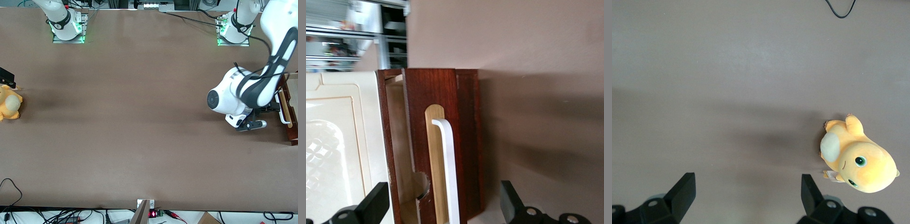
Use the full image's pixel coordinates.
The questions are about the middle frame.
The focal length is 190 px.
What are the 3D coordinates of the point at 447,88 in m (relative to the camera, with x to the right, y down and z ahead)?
(-0.011, -0.034, 0.274)

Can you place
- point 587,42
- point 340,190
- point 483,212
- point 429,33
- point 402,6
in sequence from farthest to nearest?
point 402,6, point 429,33, point 483,212, point 340,190, point 587,42

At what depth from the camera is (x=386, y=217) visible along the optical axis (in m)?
0.339

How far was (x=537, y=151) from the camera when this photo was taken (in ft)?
0.975

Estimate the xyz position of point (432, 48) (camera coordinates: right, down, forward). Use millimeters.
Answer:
(-69, -191, 572)

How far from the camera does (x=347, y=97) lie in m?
0.291

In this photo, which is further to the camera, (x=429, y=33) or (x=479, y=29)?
(x=429, y=33)

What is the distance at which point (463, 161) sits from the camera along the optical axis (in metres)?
0.407

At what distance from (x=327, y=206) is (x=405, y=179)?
4.80 inches

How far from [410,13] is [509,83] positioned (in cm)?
53.3

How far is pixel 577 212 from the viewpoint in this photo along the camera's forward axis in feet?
0.829

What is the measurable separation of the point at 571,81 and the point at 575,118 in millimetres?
48

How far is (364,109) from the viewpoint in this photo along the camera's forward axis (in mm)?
304

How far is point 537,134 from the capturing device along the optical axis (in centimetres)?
29.3

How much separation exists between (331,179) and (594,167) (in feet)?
1.214

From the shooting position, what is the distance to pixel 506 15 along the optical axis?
0.314 metres

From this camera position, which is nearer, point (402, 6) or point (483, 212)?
point (483, 212)
